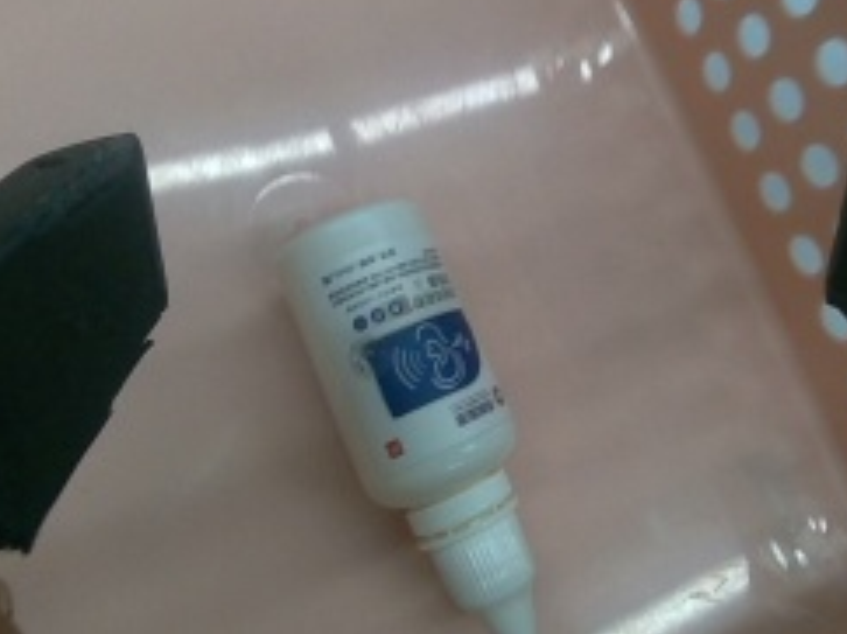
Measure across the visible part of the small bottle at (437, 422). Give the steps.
Real size ≈ 2.9 cm
Endpoints: (355, 459), (503, 394)
Size in the image = √((503 - 355)² + (459 - 394)²) = 162 px
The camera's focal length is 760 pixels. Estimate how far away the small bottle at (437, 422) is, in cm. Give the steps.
Distance from the camera = focal length · real size / size in the image = 760 · 2.9 / 162 = 13.6 cm
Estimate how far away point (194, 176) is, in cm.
16.9
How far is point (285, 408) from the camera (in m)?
0.159
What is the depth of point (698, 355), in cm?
17.5
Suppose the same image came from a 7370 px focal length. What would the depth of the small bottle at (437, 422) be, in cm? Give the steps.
Distance from the camera = focal length · real size / size in the image = 7370 · 2.9 / 162 = 131.9 cm
